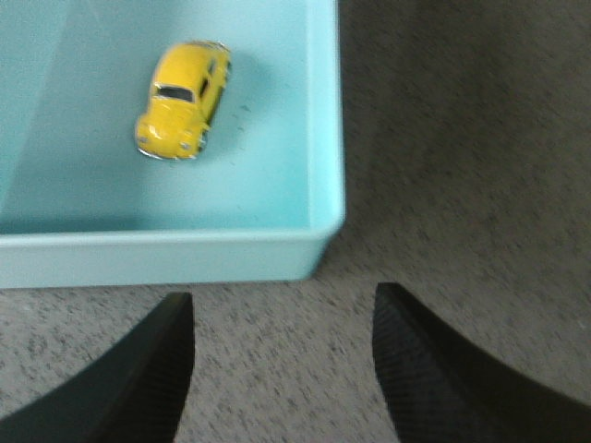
[INFO] the yellow beetle at (187, 85) depth value (centimetres): 32.0
[INFO] object width the yellow beetle at (187, 85) (centimetres): 4.9
[INFO] real length of the yellow beetle at (187, 85) (centimetres): 9.4
[INFO] Euclidean the blue box at (95, 212)–the yellow beetle at (187, 85) (centimetres): 11.0
[INFO] depth reading for the blue box at (95, 212) (centimetres): 31.8
